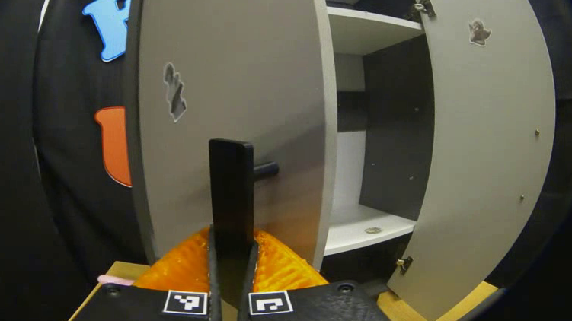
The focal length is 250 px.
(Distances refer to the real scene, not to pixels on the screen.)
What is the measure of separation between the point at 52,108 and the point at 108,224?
48.8 cm

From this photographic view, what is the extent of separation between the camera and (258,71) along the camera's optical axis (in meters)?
0.14

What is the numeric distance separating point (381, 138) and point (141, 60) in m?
0.54

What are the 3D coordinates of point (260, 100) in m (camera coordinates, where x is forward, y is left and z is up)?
(0.143, 0.015, 0.041)

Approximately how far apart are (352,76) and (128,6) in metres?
0.75

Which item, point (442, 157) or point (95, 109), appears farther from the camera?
point (95, 109)

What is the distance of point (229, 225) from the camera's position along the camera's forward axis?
119 mm

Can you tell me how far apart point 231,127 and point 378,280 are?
582 millimetres

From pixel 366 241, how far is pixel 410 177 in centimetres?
17.4

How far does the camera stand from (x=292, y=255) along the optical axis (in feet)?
0.36

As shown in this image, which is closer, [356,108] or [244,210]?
[244,210]

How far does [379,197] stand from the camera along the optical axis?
1.937 ft

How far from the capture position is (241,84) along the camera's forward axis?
0.483 ft

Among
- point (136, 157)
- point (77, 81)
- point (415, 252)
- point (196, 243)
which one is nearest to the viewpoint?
point (196, 243)

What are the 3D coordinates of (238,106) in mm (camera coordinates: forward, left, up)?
(151, 30, 40)

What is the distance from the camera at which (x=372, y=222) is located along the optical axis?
510mm

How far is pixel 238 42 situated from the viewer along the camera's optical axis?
0.14 m

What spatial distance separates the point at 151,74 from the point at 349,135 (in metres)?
0.52

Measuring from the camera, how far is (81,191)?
0.59m

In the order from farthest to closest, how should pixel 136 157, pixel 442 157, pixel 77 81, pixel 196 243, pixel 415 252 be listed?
pixel 77 81 > pixel 415 252 > pixel 442 157 > pixel 136 157 > pixel 196 243

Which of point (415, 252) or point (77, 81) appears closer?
point (415, 252)

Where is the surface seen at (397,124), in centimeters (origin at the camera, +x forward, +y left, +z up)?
(50.1, -25.3, 7.9)

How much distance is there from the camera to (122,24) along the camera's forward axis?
52.5cm
